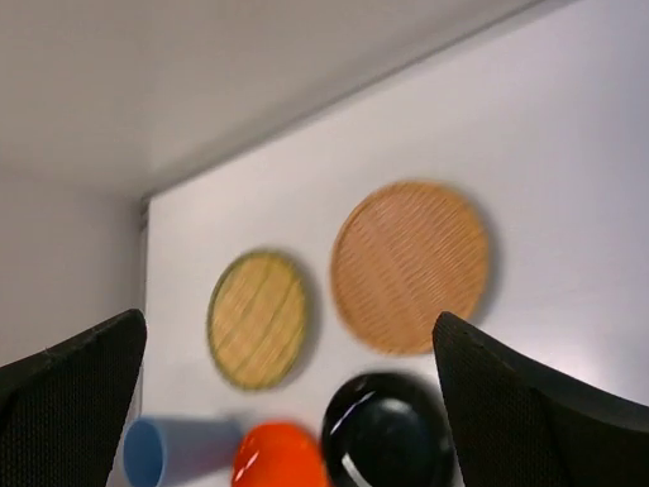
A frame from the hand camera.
**Question:** How far does the camera sit from the tan plate at [409, 268]? Reply in plain English.
**Answer:** The tan plate at [409, 268] has a depth from the camera of 50.7 cm.

**Question:** Out of pixel [468, 70] and pixel [157, 375], which one is the farther away? Reply in plain English.
**Answer:** Comparing how far pixel [468, 70] and pixel [157, 375] are from the camera, the farther is pixel [157, 375].

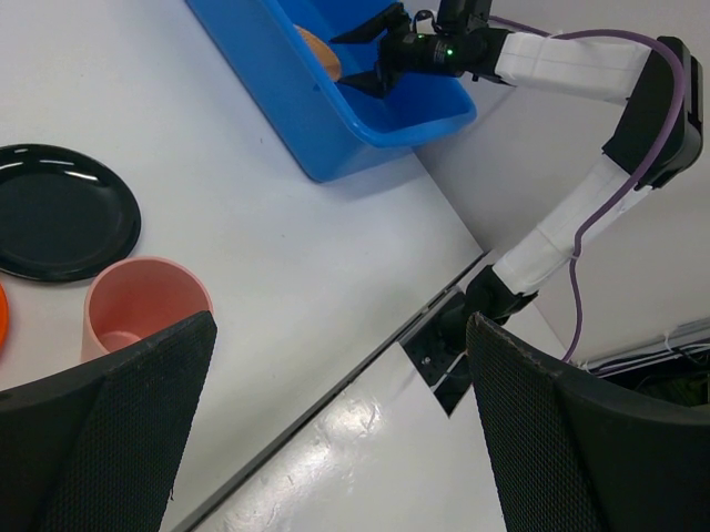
**Question:** How far does the camera sit from the black plate at [61, 212]? Reply in plain English.
**Answer:** The black plate at [61, 212] has a depth from the camera of 41.7 cm.

**Question:** Out of the pink cup at [144, 316] and the bin at [322, 128], which one is the farther away? Reply in plain English.
**Answer:** Comparing how far the pink cup at [144, 316] and the bin at [322, 128] are from the camera, the farther is the bin.

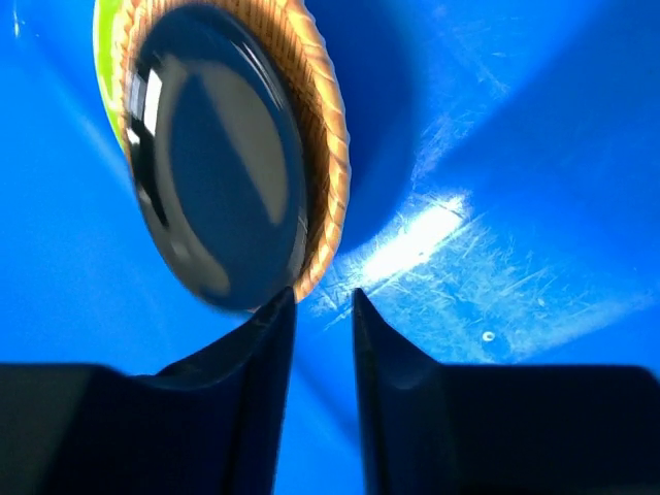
**Question:** How far does the camera sit from the woven plate at [325, 155]? Reply in plain English.
**Answer:** The woven plate at [325, 155] has a depth from the camera of 14.8 cm.

**Question:** Out of the green plate at [104, 84] and pixel [47, 211], which one is the farther away? Reply in plain English.
**Answer:** Comparing how far the green plate at [104, 84] and pixel [47, 211] are from the camera, the farther is pixel [47, 211].

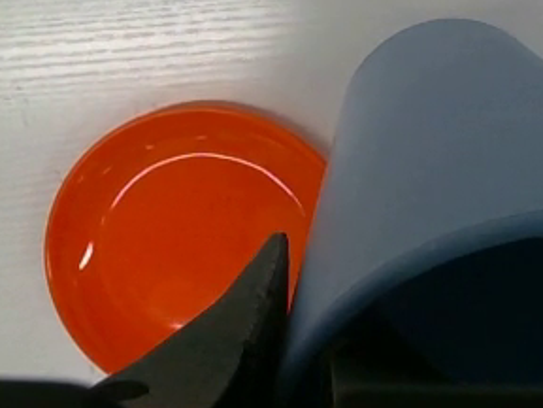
**Question:** How far does the camera sit from pixel [151, 382]? Reply in plain English.
**Answer:** Pixel [151, 382] has a depth from the camera of 7.9 cm.

**Question:** Out of pixel [163, 214] and pixel [494, 157], which one is the farther away? Reply in plain English.
**Answer:** Comparing how far pixel [163, 214] and pixel [494, 157] are from the camera, the farther is pixel [163, 214].

